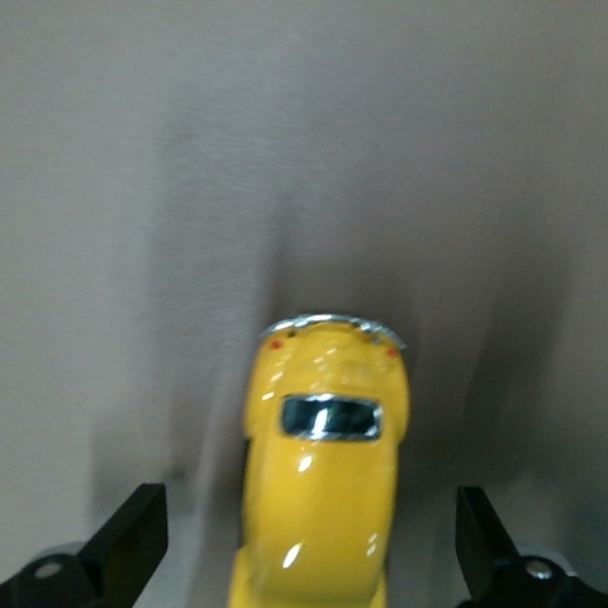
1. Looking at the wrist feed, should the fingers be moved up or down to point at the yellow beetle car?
up
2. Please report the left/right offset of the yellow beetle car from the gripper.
right by 0.6 centimeters
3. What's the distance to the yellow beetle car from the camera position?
11.9 centimeters
